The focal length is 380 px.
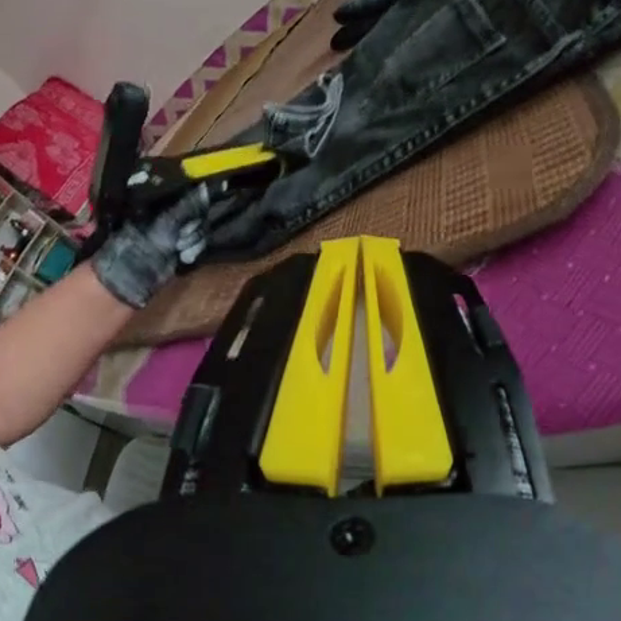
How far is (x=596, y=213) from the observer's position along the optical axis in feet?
0.61

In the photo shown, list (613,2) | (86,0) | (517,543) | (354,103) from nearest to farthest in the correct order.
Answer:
(517,543)
(613,2)
(354,103)
(86,0)

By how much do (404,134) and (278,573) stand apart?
35.2 cm

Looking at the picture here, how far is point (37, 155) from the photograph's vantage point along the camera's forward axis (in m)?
2.74

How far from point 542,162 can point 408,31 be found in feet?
1.21

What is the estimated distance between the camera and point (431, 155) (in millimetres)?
321

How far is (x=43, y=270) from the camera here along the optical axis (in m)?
3.02

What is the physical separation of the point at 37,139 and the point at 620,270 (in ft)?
12.95

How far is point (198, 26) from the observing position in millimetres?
2181

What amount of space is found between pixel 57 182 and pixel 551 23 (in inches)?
143.00

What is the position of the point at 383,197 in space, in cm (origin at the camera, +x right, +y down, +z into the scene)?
(6.8, -10.6, 34.4)

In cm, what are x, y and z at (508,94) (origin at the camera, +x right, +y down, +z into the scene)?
(16.5, -17.8, 25.7)

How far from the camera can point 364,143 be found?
1.194 ft

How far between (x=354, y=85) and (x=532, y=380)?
509mm

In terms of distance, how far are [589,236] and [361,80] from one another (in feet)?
1.47

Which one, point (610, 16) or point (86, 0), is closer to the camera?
point (610, 16)

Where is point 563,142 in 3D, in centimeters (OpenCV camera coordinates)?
(17.8, -11.5, 21.3)

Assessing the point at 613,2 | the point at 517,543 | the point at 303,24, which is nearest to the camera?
the point at 517,543

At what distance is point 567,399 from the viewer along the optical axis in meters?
0.17

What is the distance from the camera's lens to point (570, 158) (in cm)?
20.4

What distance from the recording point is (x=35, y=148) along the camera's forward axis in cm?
272.8

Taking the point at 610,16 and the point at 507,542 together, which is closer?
the point at 507,542

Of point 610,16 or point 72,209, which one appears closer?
point 610,16
